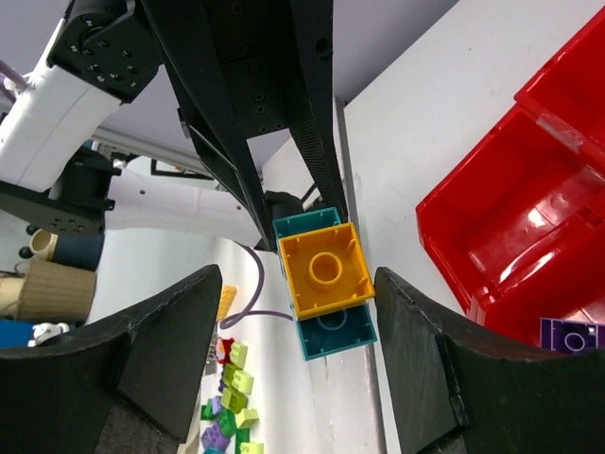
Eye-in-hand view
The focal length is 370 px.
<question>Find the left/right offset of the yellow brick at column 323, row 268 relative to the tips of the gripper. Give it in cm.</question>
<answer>Right 1.1 cm</answer>
